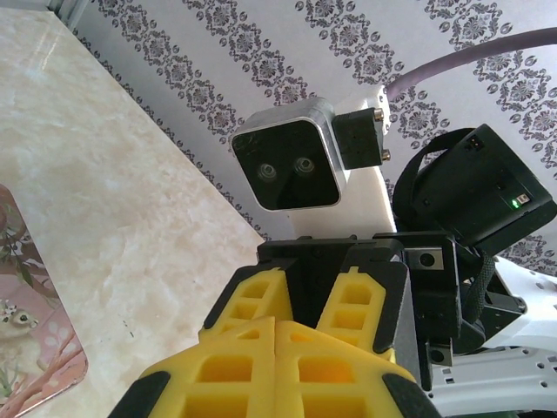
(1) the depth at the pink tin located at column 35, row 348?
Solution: 234 millimeters.
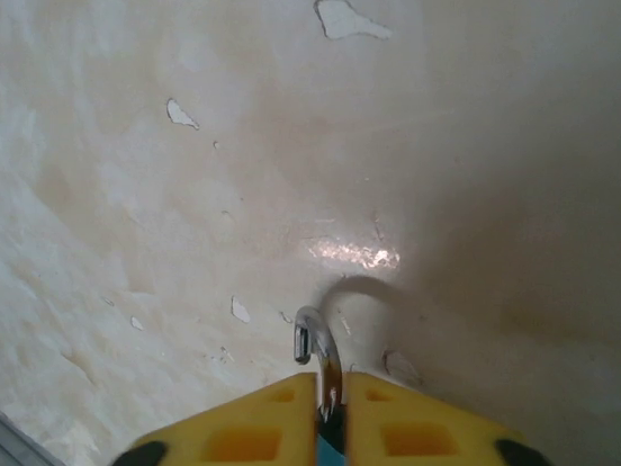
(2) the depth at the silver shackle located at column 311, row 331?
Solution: 105 millimeters.
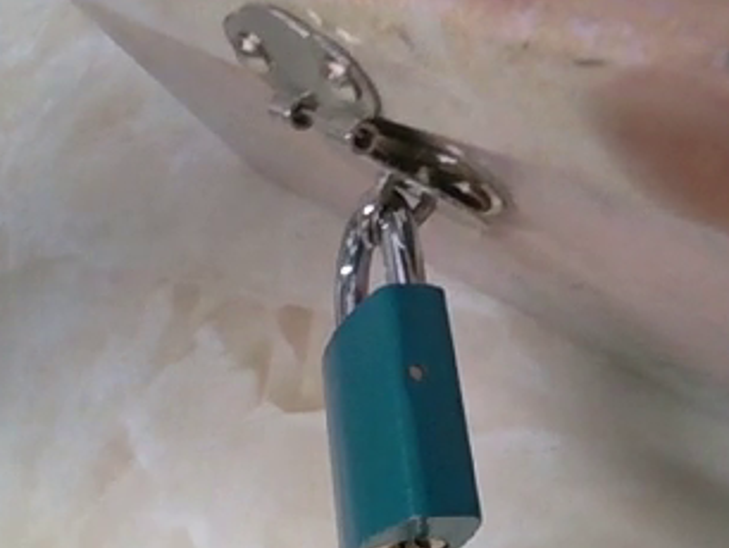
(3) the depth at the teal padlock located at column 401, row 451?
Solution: 86 millimeters.
